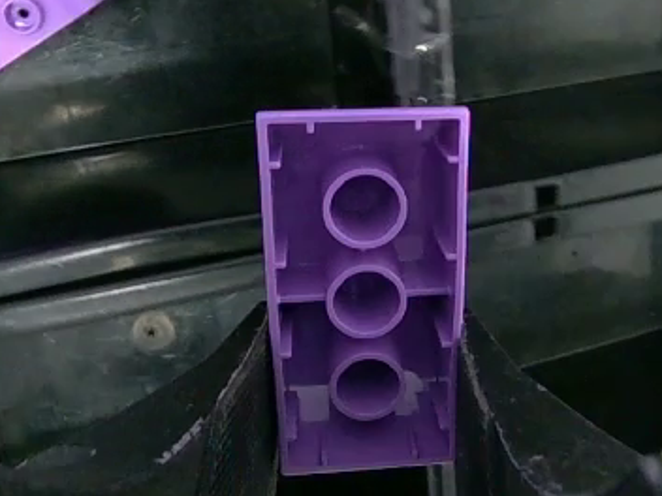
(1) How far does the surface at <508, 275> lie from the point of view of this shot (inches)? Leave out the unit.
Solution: 11.6
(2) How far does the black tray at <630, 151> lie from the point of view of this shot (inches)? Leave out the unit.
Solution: 7.9
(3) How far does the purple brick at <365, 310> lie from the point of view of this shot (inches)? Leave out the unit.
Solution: 5.4
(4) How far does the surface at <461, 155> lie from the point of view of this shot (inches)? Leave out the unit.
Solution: 4.9
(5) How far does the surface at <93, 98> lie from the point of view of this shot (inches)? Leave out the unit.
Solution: 9.4
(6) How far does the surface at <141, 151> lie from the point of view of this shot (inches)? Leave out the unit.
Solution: 9.4
